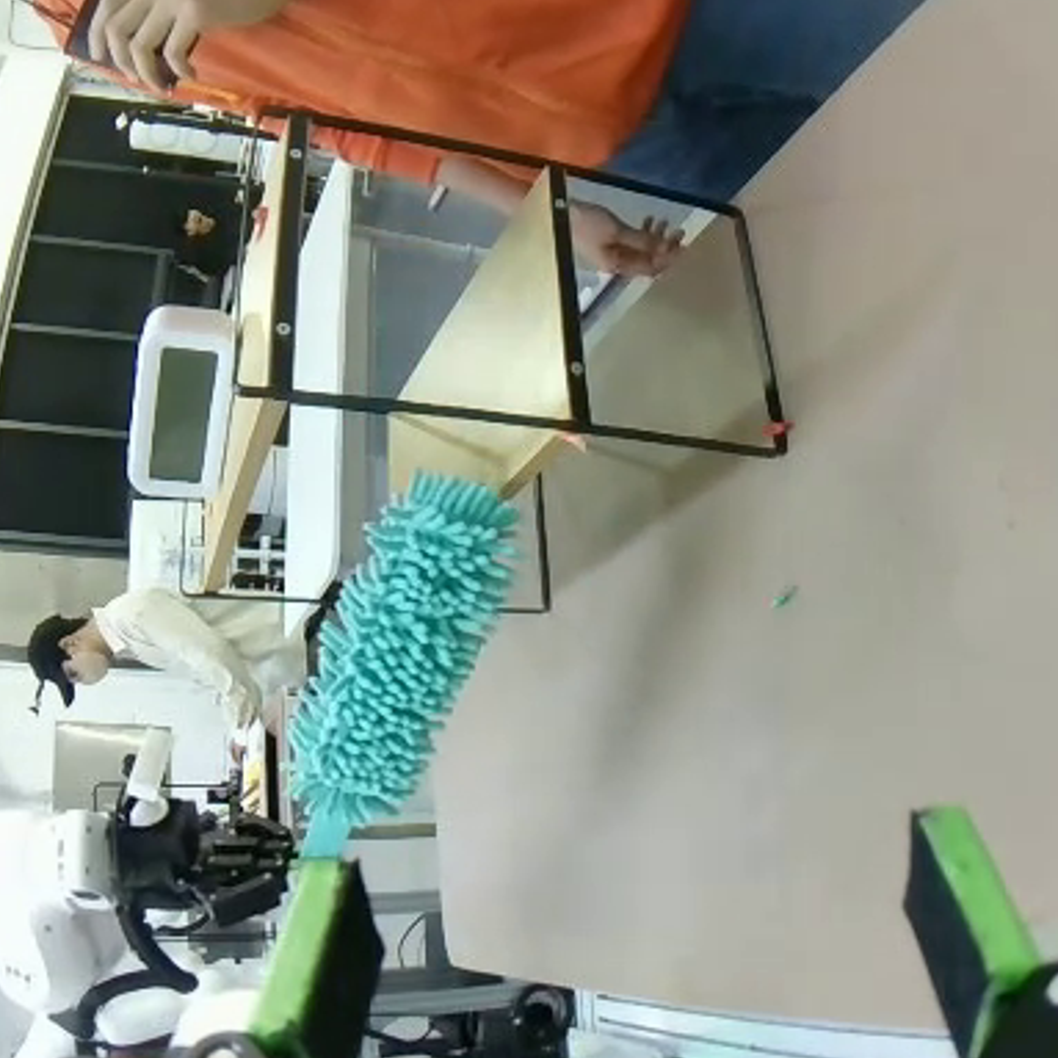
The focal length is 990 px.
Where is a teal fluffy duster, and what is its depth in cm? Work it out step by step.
Location: (421, 606)
Edge pixels: (322, 639), (453, 698)
Apparent size = √((453 - 322)² + (698 - 639)²) = 144 px
Actual size ≈ 10.4 cm
Distance = focal length · actual size / apparent size = 990 · 10.4 / 144 = 71.5 cm
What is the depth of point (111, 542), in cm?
594.8
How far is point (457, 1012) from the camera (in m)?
2.40
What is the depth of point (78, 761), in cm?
548.7
